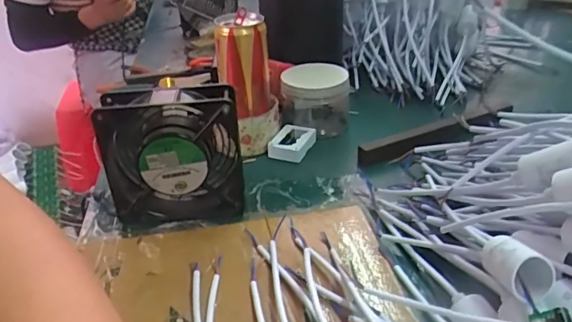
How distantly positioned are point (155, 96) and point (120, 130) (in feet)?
0.142

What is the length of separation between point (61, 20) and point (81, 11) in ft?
0.216

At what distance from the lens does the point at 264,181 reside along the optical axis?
51.0 centimetres

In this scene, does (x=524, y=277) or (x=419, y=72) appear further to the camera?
(x=419, y=72)

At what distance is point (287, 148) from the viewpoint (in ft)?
1.755

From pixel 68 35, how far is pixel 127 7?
178 mm

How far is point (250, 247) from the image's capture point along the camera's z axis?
41.6cm

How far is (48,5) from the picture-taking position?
1225mm

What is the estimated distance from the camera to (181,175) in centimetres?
43.9

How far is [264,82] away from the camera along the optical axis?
56.0 cm

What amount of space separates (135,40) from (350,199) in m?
1.001

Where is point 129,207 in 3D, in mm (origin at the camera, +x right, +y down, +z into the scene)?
(-148, 43, 454)

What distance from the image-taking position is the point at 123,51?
1.285 metres

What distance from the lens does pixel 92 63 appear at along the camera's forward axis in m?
1.294

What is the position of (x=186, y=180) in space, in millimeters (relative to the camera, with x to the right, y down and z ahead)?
(-91, 18, 442)

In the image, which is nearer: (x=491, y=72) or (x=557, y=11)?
(x=491, y=72)

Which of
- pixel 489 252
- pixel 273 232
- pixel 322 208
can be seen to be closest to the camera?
pixel 489 252

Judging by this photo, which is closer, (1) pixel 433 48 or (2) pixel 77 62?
(1) pixel 433 48

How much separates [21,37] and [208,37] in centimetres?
59.3

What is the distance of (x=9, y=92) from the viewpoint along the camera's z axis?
1.874m

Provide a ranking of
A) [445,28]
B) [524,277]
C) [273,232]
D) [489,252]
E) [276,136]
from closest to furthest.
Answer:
[524,277]
[489,252]
[273,232]
[276,136]
[445,28]

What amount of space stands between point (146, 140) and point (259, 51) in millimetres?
181

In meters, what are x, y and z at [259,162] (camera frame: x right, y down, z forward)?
(-0.030, 0.002, 0.543)
